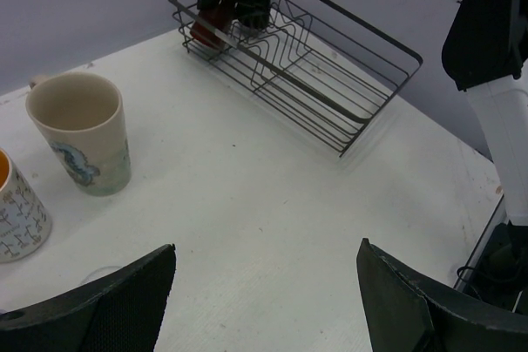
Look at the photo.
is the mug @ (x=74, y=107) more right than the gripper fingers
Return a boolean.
False
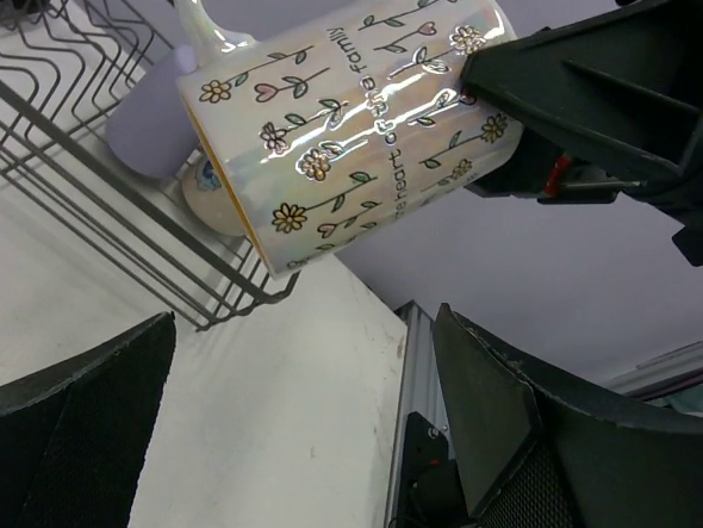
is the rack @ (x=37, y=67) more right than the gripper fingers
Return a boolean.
False
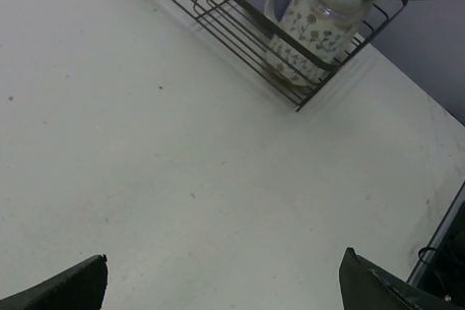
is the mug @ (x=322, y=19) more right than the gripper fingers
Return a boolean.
True
